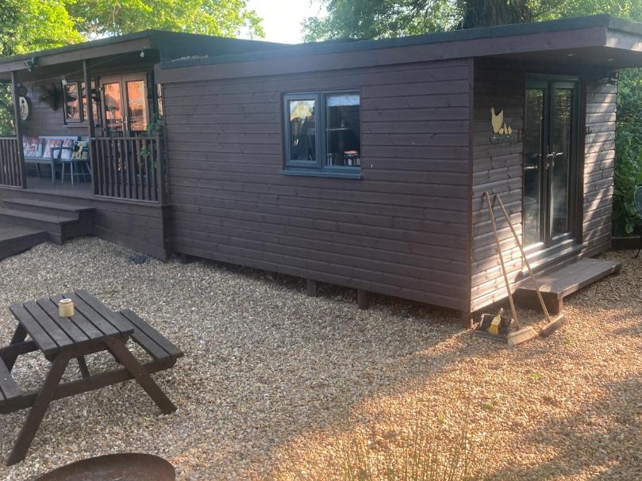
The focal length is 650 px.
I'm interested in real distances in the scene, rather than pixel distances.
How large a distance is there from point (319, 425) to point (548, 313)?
2.86 m

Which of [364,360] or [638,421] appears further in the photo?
[364,360]

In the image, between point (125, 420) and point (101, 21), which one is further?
point (101, 21)

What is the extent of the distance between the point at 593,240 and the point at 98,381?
603cm

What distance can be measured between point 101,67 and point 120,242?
3.83 m

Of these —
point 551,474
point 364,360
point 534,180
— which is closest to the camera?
point 551,474

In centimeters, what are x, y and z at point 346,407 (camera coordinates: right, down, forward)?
(17, 112, 437)

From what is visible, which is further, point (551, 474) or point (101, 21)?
point (101, 21)

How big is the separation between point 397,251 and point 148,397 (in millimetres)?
2606

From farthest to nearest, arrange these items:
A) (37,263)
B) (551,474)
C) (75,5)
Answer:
(75,5) → (37,263) → (551,474)

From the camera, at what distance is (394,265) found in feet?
19.9

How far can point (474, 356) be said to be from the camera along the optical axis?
17.0 ft

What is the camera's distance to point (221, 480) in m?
3.54

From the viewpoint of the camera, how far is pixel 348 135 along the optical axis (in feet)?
20.6

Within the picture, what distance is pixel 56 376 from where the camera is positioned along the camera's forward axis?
3862 mm

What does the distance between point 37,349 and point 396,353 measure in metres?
2.75

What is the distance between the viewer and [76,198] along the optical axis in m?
9.61

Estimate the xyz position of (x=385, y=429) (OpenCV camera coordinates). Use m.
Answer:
(0.39, 1.17, 4.04)

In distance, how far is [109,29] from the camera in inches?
897

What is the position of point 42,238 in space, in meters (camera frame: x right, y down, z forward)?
(-3.91, -0.04, 9.07)

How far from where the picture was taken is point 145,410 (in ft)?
14.4

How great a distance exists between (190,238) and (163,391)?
3.64m

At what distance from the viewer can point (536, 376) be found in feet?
15.7
